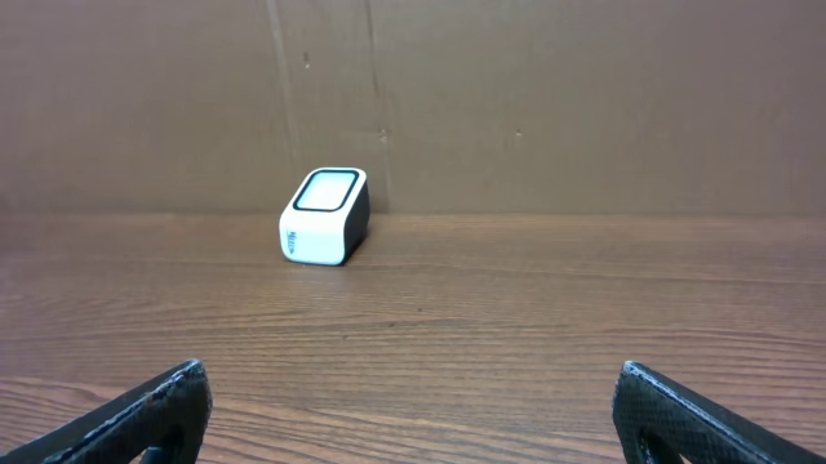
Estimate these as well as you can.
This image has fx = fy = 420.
The horizontal offset in the image from the tool tip to the white barcode scanner is 10.4 centimetres to the left.
The forward offset of the white barcode scanner from the gripper's fingertips along the tool axis is 39.6 centimetres.
